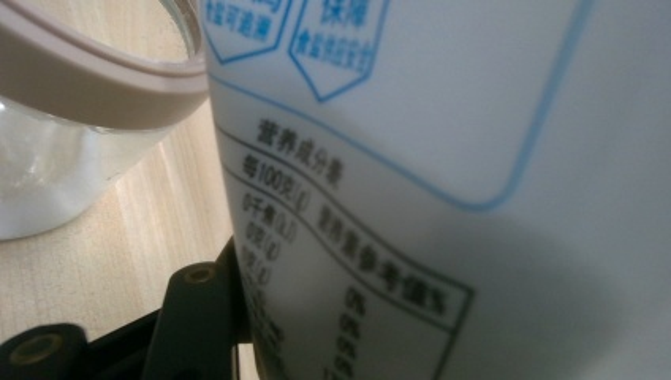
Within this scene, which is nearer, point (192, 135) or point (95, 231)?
point (95, 231)

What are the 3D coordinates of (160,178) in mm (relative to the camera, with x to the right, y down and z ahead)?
(-85, -6, 166)

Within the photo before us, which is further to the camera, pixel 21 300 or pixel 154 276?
pixel 154 276

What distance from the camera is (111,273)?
13.1cm

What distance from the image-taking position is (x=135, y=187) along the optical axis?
0.154 m

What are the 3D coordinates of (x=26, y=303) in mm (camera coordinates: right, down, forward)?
(-98, 36, 108)

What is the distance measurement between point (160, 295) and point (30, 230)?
5.1 centimetres

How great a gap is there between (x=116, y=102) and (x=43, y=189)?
0.264ft

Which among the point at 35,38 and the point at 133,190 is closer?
the point at 35,38

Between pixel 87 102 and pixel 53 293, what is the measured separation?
0.085 m

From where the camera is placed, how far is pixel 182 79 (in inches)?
3.00

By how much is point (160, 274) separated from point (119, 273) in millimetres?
16

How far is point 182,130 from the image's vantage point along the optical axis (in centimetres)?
19.1

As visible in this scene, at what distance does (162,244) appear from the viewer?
15.3 cm

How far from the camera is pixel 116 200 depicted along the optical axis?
0.475 feet

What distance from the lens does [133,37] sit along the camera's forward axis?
190 mm

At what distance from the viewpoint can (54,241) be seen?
121 mm

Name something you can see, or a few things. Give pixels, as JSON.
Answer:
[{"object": "pouch", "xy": [442, 159]}]
